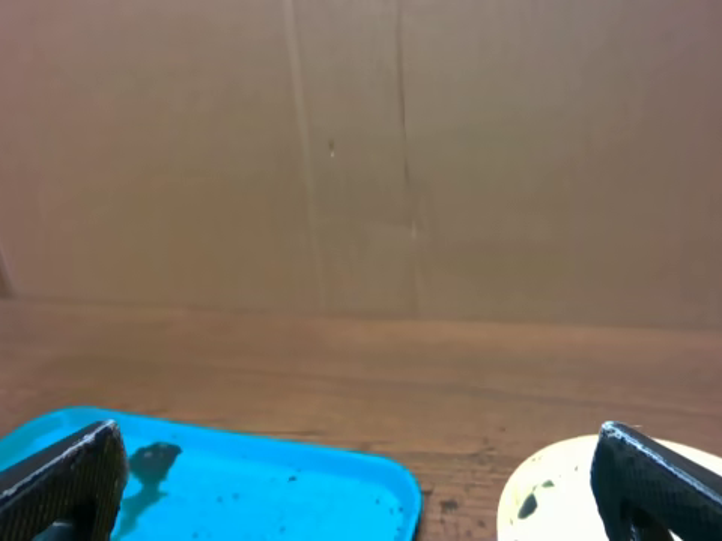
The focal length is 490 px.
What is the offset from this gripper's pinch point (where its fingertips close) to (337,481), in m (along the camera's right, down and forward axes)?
(-0.018, 0.135, 0.295)

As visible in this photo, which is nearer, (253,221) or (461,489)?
(461,489)

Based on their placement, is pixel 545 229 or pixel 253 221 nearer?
pixel 545 229

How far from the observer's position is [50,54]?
71.4cm

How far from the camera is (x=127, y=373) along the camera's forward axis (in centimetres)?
60.7

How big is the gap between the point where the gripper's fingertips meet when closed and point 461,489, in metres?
0.319

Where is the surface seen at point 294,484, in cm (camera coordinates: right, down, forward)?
(-5.4, 17.2, 39.1)

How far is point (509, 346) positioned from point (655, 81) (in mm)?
318

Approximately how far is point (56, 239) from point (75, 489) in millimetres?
907

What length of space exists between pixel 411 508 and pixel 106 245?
685mm

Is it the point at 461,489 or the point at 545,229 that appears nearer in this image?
the point at 461,489

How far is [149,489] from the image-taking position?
40.1 centimetres

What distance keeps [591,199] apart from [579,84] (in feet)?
0.408

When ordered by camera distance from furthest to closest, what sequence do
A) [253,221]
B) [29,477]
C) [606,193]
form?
[253,221] > [606,193] > [29,477]

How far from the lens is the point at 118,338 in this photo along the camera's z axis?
0.711 metres

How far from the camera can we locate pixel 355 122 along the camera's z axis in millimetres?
604

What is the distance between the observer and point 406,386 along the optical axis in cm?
51.6

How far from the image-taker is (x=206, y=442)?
446mm

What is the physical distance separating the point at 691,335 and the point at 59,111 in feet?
3.017

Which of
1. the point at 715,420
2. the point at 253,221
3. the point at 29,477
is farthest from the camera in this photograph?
the point at 253,221

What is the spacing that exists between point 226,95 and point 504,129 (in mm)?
362

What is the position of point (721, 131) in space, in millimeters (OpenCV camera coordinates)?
(363, -140, 490)

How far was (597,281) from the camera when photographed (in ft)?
1.895

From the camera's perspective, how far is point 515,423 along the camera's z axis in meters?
0.441

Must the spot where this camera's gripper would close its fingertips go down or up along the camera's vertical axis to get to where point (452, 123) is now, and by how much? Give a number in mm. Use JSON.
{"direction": "up", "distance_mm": 205}

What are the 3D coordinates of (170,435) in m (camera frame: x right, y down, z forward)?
(-0.181, 0.157, 0.462)

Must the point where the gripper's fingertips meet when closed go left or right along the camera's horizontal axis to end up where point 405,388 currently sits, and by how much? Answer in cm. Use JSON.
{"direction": "right", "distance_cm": 4.8}
